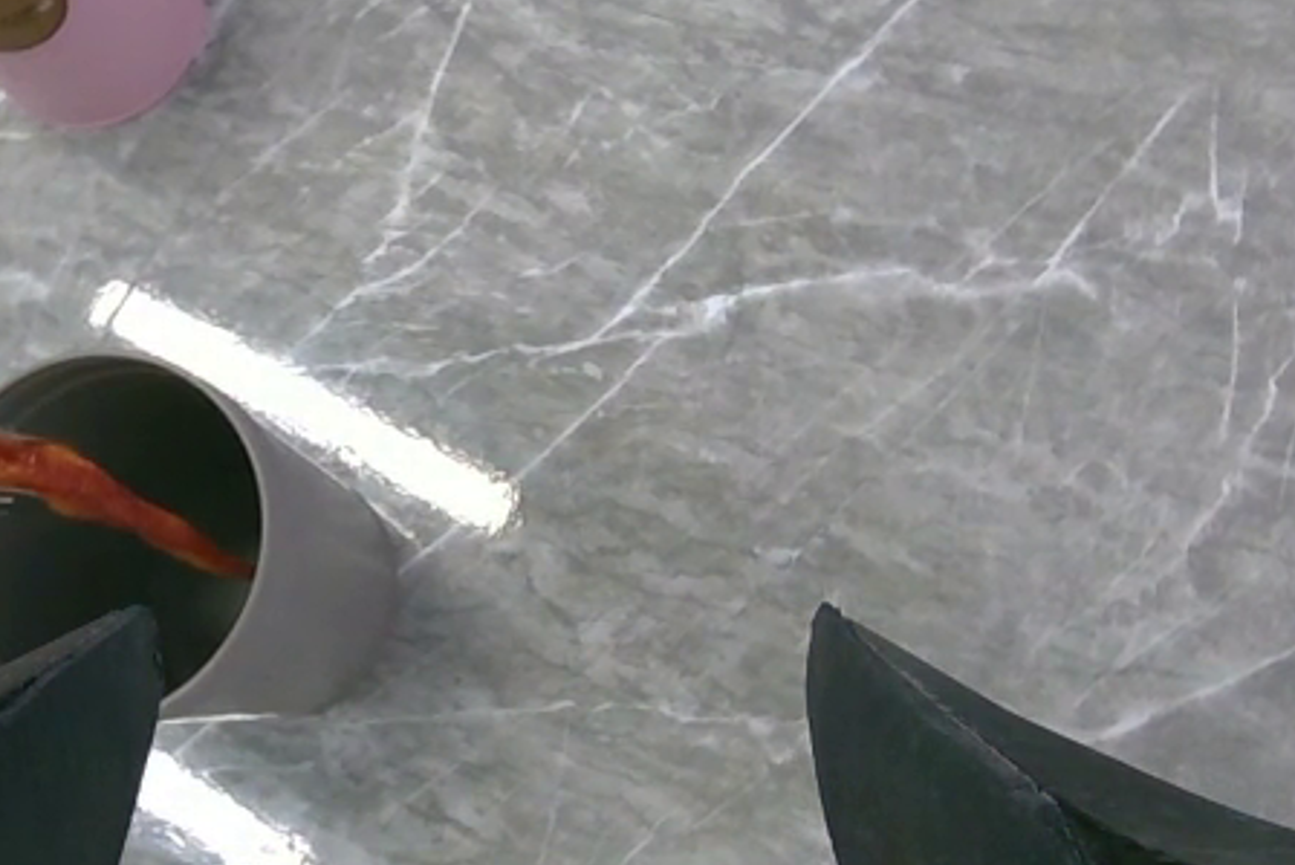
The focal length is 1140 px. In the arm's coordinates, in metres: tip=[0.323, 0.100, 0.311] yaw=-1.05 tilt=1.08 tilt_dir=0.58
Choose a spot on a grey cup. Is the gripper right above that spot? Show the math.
Grey cup: pixel (273, 646)
Going straight down, the gripper lands at: (606, 700)
Error right in the picture ~ -0.091 m
Error up in the picture ~ 0.013 m
Picture right, in the arm's axes = (cos(yaw), sin(yaw)) = (cos(-1.05), sin(-1.05)) = (0.498, -0.867)
Picture up, in the arm's axes = (-sin(yaw), cos(yaw)) = (0.867, 0.498)
Move = error right * picture right + error up * picture up = -0.091 * (0.498, -0.867) + 0.013 * (0.867, 0.498) = (-0.034, 0.085) m
Goal = tip + move = (0.323, 0.100) + (-0.034, 0.085) = (0.289, 0.185) m
Length of the move = sqrt((-0.034)**2 + 0.085**2) = 0.092 m
Lined up (within 0.02 m)? 0.092 >= 0.02, so no
